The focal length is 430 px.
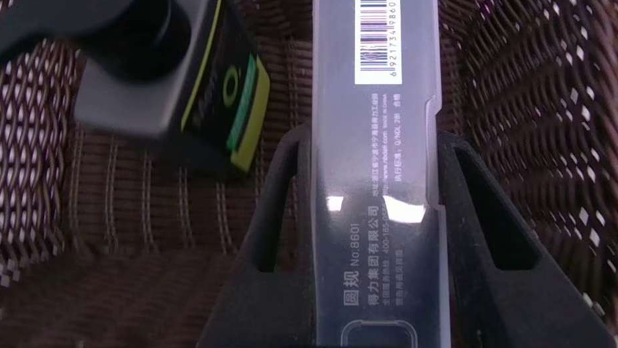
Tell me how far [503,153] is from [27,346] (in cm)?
21.3

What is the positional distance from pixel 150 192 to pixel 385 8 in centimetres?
18.6

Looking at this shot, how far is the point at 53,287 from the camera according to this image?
0.213 meters

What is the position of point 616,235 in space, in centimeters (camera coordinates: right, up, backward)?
(10.2, -2.1, -13.4)

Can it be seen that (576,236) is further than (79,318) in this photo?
No

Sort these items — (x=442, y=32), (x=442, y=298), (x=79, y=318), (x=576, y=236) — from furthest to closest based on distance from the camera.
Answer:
(x=442, y=32) > (x=79, y=318) > (x=576, y=236) > (x=442, y=298)

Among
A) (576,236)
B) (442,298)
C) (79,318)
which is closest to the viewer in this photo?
(442,298)

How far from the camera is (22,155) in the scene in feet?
0.771

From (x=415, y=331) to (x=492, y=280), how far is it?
0.032 meters

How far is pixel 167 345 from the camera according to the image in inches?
6.18

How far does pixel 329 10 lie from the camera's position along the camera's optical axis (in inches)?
4.36

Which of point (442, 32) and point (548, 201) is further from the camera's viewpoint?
point (442, 32)

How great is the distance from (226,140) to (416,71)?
101 millimetres

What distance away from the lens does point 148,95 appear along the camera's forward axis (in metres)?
0.141

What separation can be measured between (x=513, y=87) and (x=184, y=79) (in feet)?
0.490

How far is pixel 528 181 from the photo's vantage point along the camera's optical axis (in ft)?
0.600

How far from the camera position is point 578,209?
0.151 m

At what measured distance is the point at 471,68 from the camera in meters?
0.232

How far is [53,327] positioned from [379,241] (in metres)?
0.145

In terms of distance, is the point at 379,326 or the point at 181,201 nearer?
the point at 379,326

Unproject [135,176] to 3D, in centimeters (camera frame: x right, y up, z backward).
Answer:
(-9.9, -0.1, -25.3)

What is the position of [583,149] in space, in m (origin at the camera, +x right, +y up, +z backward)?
(0.101, 0.009, -0.149)

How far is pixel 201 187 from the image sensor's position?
0.814 ft
